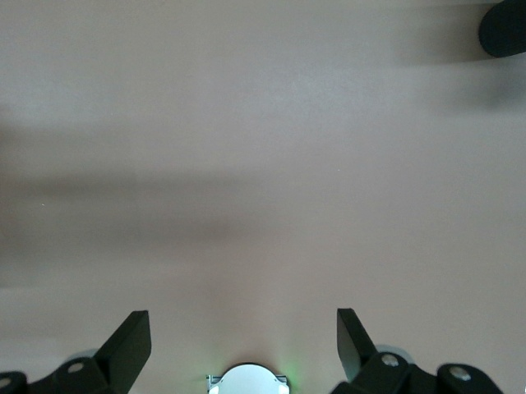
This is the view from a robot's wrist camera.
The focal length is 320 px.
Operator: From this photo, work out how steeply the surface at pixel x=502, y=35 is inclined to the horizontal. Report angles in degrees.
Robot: About 83 degrees.
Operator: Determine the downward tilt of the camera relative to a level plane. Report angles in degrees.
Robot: About 77 degrees.
